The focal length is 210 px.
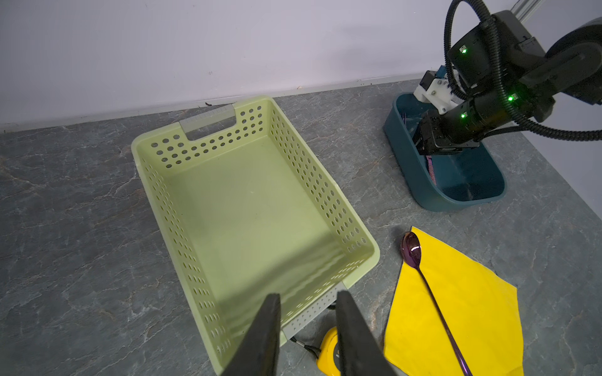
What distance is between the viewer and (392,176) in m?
0.429

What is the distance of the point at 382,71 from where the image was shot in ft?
1.909

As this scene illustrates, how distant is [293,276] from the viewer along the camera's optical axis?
1.022 feet

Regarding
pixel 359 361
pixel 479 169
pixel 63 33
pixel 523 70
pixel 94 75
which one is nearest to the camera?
pixel 359 361

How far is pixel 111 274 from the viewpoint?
280mm

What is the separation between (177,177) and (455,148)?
47.7 cm

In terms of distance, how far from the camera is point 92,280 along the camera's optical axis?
273mm

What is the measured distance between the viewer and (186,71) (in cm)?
39.9

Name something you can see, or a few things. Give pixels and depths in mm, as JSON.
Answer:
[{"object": "dark spoon", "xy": [411, 249], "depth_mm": 343}, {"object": "yellow paper napkin", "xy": [472, 309], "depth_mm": 334}, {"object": "blue bin", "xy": [424, 195], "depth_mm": 380}]

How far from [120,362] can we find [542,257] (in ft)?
2.255

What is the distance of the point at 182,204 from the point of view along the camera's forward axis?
1.088 ft

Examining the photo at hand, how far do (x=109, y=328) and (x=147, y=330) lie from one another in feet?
0.141

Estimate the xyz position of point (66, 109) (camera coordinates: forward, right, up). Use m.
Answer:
(0.375, -0.423, 0.127)

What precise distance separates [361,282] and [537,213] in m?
0.436

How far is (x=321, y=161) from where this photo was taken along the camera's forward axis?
0.417 metres

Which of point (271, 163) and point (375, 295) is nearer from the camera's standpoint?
point (375, 295)

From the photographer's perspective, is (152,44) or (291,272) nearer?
(291,272)

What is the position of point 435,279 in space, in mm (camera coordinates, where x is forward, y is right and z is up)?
(346, 214, -145)
